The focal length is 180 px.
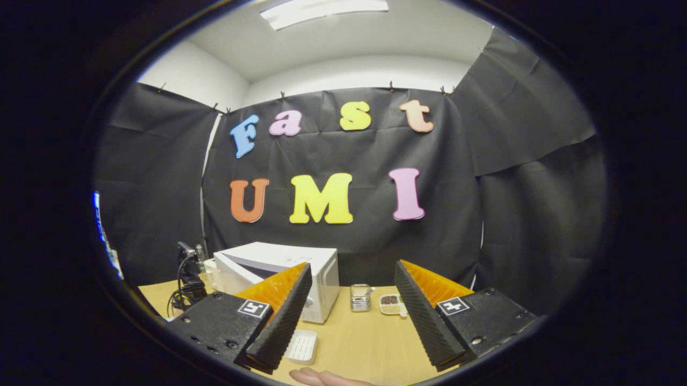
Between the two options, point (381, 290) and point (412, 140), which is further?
point (412, 140)

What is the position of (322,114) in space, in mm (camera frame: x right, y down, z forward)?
(-156, -597, 976)

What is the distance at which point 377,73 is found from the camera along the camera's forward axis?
1078 mm

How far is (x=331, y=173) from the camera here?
0.926 m

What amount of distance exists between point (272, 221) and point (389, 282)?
2.530 feet

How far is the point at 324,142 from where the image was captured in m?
0.946

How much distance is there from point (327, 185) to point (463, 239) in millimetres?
812

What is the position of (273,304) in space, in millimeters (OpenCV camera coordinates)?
(-45, 74, 77)

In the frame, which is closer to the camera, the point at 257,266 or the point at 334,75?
the point at 257,266

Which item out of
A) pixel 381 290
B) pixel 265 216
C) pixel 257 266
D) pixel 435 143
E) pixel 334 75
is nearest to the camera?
pixel 257 266

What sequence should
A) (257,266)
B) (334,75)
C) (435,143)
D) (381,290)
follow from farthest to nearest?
(334,75)
(435,143)
(381,290)
(257,266)

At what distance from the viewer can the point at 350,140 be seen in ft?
3.021

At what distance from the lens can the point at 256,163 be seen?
0.975 metres

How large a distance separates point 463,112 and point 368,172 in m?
0.778

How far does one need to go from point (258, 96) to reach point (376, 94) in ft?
3.401

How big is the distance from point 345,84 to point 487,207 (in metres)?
1.339

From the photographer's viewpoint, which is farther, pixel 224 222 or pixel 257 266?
pixel 224 222

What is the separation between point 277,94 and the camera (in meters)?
1.044

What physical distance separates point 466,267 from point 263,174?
1353mm

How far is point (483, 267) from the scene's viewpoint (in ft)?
1.966

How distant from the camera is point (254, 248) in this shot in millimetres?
660

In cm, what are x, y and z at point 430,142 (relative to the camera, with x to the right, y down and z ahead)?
(46.1, -34.3, 82.6)

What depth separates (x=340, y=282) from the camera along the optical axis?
822mm
